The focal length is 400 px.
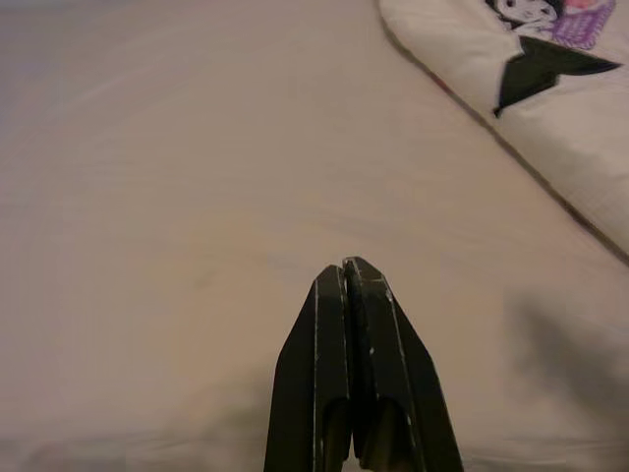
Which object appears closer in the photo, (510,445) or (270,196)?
(510,445)

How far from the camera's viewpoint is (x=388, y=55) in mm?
714

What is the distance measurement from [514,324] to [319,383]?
42.5 cm

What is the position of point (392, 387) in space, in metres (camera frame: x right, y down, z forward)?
(0.012, 0.025, 0.066)

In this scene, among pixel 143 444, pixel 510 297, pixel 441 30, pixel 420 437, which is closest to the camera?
pixel 420 437

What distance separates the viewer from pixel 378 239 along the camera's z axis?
19.04 inches

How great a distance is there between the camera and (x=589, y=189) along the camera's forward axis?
494 millimetres

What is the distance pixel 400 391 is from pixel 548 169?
22.16 inches

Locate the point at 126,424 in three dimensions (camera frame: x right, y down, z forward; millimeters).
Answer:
(-181, 179, 382)

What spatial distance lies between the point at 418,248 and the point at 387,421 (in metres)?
0.427

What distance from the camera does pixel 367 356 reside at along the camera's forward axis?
7.2cm

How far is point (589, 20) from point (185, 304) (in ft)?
2.619

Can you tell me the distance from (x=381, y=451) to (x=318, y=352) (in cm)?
1.9

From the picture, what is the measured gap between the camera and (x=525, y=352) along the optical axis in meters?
0.417

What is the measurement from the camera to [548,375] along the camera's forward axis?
1.334ft

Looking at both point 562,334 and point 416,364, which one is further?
point 562,334

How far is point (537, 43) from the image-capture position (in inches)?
21.59

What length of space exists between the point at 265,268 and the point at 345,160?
199mm

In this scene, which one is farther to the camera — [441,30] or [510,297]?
[441,30]

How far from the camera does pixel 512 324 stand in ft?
1.421

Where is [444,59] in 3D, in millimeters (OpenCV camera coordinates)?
(200, -276, 631)

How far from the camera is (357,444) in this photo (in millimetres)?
71

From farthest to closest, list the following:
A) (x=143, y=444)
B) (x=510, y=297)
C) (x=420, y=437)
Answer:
(x=510, y=297) → (x=143, y=444) → (x=420, y=437)
